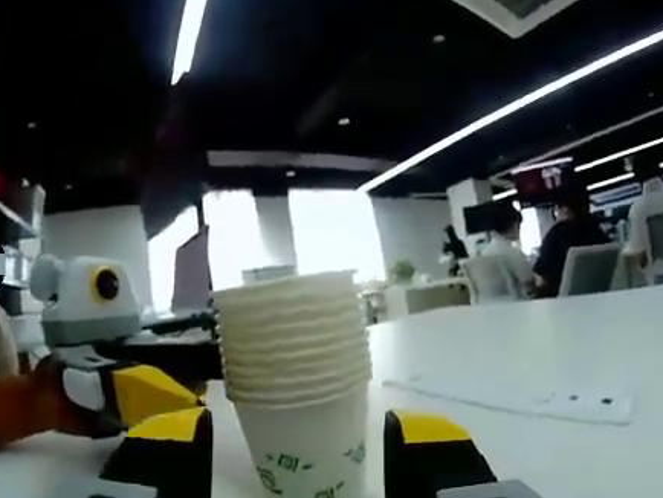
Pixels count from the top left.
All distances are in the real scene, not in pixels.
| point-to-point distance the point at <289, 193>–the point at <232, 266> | 167 centimeters |
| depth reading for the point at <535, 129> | 437 centimeters |
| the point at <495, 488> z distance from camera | 5 centimeters |
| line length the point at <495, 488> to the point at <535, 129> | 588 centimeters |
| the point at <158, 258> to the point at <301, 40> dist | 366 centimeters |
